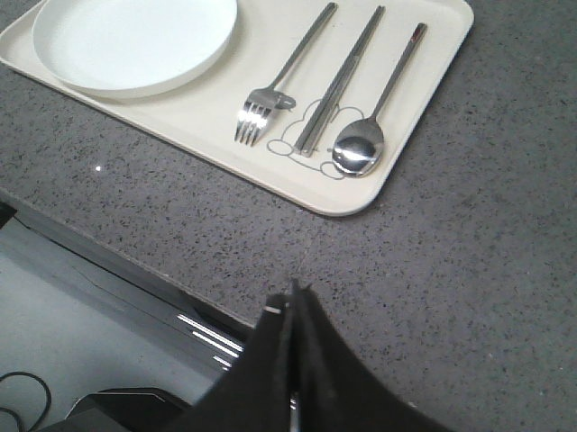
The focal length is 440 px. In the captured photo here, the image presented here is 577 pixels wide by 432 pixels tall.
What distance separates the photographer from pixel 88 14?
16.90 inches

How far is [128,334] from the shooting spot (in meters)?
1.22

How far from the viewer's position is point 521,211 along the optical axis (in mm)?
313

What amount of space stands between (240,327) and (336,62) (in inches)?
9.42

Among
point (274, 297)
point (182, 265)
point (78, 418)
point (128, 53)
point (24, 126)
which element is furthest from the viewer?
point (78, 418)

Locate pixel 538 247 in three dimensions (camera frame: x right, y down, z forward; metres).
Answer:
(0.169, 0.028, 0.300)

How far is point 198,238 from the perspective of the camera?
315 millimetres

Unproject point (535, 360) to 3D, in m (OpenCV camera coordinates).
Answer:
(0.148, 0.092, 0.265)

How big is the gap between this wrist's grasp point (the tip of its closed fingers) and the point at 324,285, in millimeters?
180

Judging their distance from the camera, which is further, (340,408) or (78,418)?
(78,418)

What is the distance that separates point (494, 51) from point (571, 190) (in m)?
0.14

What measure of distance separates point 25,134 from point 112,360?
975 mm

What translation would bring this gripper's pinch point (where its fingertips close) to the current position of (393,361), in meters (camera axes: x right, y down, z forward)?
(0.062, 0.062, 0.152)

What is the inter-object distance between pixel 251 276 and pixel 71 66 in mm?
257

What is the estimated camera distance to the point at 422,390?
0.26m

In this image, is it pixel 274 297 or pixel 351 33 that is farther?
pixel 351 33

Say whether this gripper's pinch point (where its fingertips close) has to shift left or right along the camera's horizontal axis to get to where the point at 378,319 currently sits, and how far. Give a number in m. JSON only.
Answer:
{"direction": "right", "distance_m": 0.055}

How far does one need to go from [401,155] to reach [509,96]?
0.358ft

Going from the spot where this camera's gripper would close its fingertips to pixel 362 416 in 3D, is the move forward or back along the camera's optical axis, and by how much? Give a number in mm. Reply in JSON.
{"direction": "back", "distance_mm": 53}

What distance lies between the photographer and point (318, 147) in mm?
347

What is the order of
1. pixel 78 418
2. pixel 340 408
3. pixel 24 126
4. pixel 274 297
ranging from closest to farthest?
1. pixel 340 408
2. pixel 274 297
3. pixel 24 126
4. pixel 78 418

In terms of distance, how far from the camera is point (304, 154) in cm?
34.1

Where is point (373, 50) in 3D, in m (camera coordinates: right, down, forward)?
(0.078, -0.138, 0.396)

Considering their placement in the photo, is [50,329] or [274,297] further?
[50,329]

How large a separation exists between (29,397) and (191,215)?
1.13 metres

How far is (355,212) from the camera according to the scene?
31.9 cm

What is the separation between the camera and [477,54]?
39.2cm
